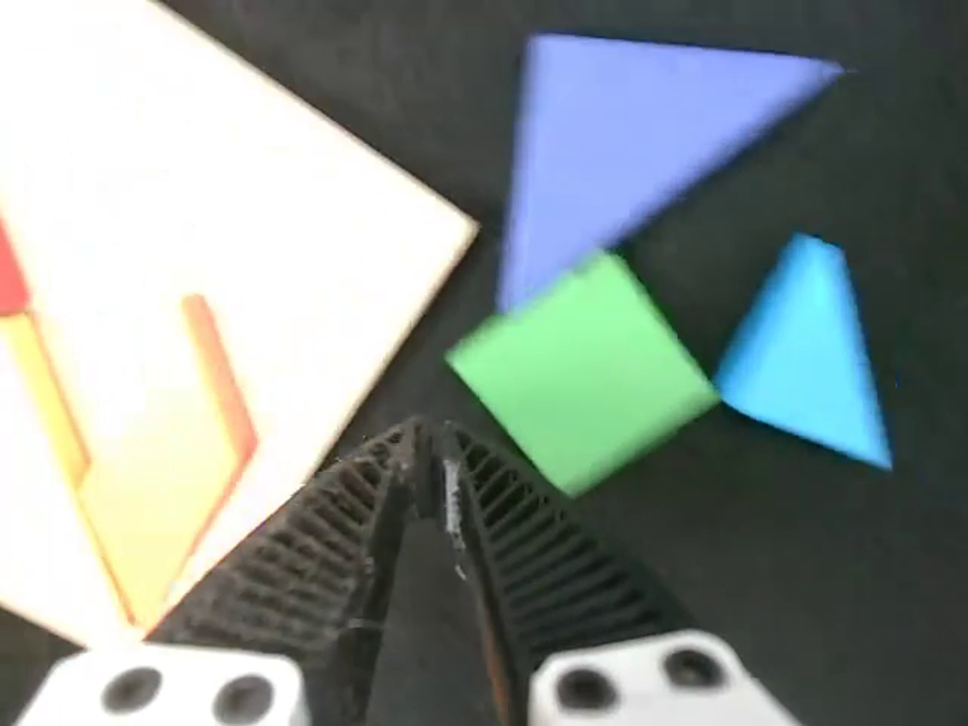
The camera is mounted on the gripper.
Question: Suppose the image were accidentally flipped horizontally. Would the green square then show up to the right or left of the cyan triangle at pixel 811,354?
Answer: right

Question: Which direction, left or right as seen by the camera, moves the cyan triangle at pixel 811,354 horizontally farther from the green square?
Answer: right

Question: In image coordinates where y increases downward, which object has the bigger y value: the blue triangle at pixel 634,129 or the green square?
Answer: the green square

